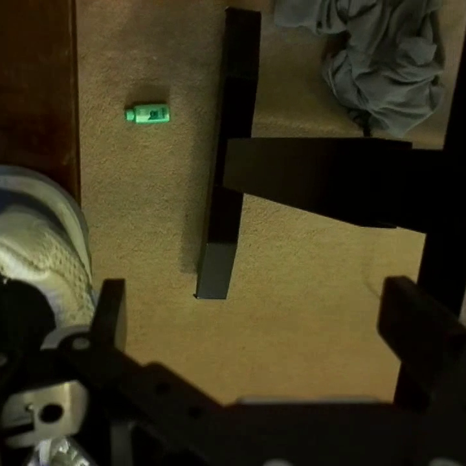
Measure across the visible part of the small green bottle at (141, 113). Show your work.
True size ≈ 9.8 cm
Edges: (125, 115), (169, 112)
Apparent size = √((169 − 125)² + (115 − 112)²) = 44 px
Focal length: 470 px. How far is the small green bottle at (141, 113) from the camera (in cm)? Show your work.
Distance from the camera = focal length × true size ÷ apparent size = 470 × 9.8 ÷ 44 = 104.7 cm
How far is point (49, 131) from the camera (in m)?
0.288
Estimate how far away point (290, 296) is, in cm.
125.0
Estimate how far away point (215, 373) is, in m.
1.250
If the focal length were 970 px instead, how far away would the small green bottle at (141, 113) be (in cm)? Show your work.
Distance from the camera = focal length × true size ÷ apparent size = 970 × 9.8 ÷ 44 = 216.0 cm
